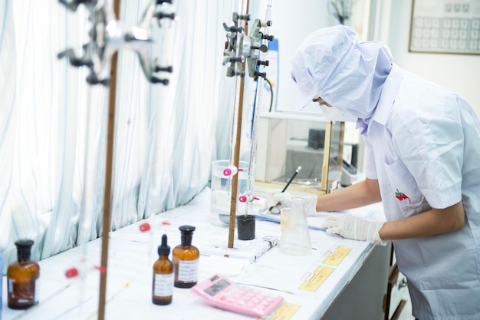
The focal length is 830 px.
Which one is more in the foreground, the glass flask or the pink calculator?
The pink calculator.
Compute the depth of the glass beaker @ (226, 191) in camera coordinates.
Approximately 2.24 m.
please estimate depth for the amber glass bottle @ (162, 275)
Approximately 1.61 m.
Please report the distance between the lens and the white hairnet cap @ (341, 70).
Approximately 2.01 m.
For this image, determine the depth of the point at (47, 229).
Approximately 1.83 m.
Is the point at (179, 270) nearer the camera than the point at (463, 258), or is it the reverse?
The point at (179, 270).
Could you estimate how far the point at (444, 102) is from the camera?
Approximately 1.96 m.
